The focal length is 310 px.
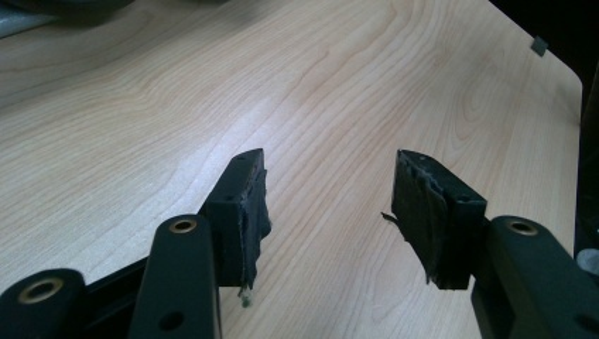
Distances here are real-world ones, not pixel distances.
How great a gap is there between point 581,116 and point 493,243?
0.438 meters

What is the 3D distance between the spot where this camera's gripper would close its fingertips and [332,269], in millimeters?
74

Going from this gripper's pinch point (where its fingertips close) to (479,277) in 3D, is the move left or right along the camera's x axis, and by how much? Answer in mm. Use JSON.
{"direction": "right", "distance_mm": 33}

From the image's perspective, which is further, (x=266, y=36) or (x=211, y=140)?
(x=266, y=36)

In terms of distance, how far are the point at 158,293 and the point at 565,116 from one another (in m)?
0.458

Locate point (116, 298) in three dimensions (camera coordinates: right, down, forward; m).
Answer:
(-0.038, 0.027, 0.064)

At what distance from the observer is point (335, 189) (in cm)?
18.8

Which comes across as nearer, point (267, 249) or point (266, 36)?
point (267, 249)

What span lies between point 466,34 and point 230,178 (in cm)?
38.2

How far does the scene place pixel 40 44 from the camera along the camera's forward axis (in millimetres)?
161

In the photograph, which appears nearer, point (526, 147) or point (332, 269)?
point (332, 269)

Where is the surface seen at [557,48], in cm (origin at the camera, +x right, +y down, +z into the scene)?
(41.9, -19.7, 49.5)

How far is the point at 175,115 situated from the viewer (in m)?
0.172

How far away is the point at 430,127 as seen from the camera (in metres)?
0.250

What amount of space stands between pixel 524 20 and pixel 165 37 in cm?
57.0

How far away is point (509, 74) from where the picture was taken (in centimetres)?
35.1

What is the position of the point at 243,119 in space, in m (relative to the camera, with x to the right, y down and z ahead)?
(-0.034, -0.031, 0.187)

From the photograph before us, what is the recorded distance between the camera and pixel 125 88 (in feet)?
0.551

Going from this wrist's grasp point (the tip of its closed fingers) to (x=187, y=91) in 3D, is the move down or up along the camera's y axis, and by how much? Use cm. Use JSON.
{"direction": "up", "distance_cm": 4.9}

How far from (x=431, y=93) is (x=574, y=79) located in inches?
11.85

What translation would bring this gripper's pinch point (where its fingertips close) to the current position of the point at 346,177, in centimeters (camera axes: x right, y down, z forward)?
(2.0, 0.3, 8.4)

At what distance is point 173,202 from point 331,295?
0.092m

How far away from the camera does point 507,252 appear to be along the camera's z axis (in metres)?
0.060

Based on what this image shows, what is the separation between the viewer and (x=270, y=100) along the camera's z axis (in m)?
0.201

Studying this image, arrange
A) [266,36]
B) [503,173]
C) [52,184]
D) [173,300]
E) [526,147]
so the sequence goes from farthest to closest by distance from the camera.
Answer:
[526,147]
[503,173]
[266,36]
[52,184]
[173,300]

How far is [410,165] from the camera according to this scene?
0.092 m

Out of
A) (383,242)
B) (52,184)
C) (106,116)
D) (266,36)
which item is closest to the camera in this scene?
(52,184)
